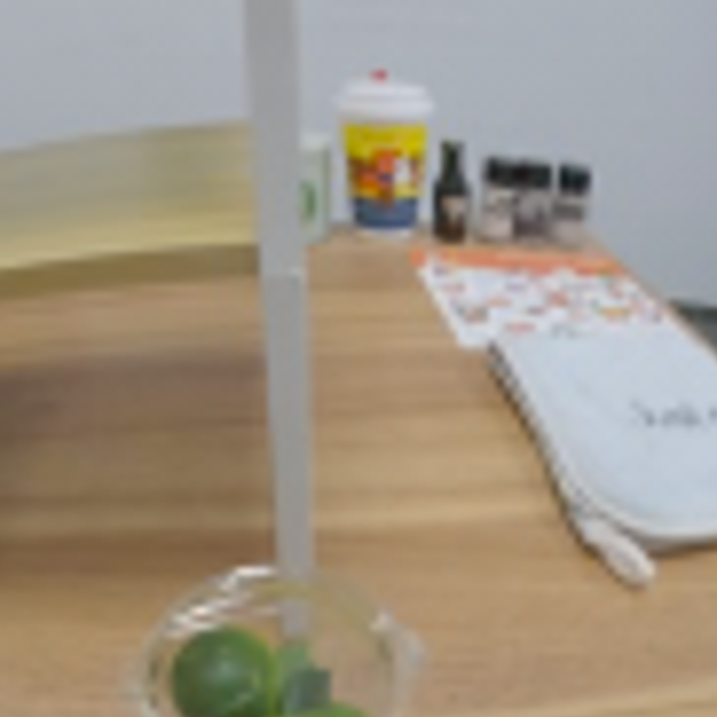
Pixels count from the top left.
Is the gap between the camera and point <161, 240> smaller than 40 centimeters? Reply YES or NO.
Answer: YES.
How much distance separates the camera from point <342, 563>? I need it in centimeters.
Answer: 29 centimeters.
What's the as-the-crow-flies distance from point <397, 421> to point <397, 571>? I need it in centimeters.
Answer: 11 centimeters.
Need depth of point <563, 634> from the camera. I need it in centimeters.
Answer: 26 centimeters.
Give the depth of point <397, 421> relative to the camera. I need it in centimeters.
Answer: 38 centimeters.
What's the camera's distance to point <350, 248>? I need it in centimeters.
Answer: 63 centimeters.
